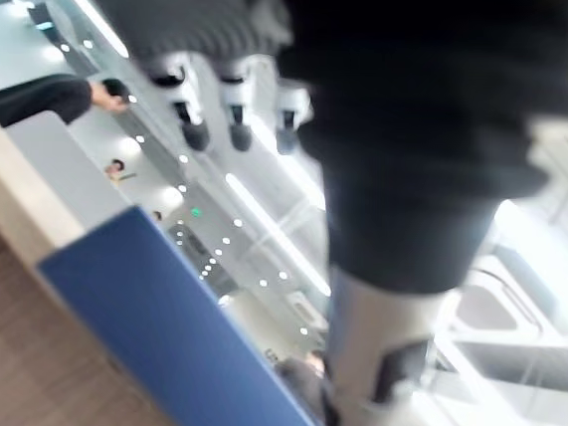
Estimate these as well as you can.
range to point (373, 94) - 5.3 centimetres
closest between point (28, 305) and point (193, 10) - Point (193, 10)
true distance point (524, 103) to point (184, 8) - 8.2 centimetres
